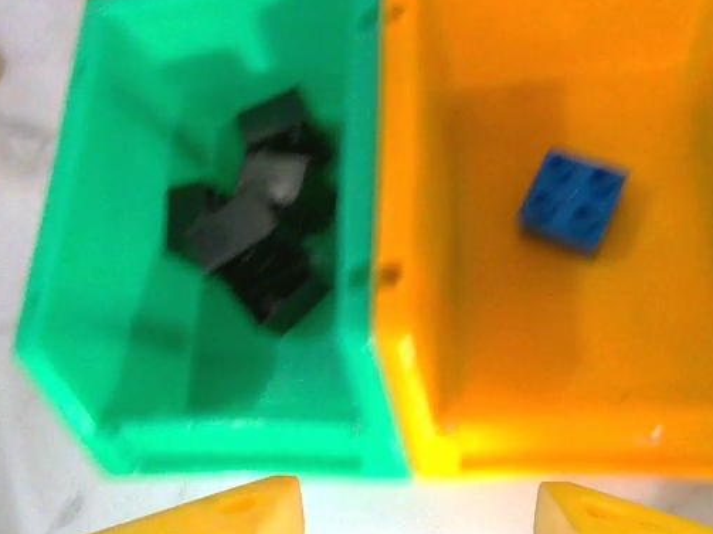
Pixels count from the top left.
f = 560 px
**Gripper's trailing side when heading for the small four-stud blue brick located at (573,197), camera view: left or right?
a. left
b. right**
a.

**If the camera had to face away from the green bin located at (141,346), which way would it rotate, left or right?
a. left
b. right**
b.

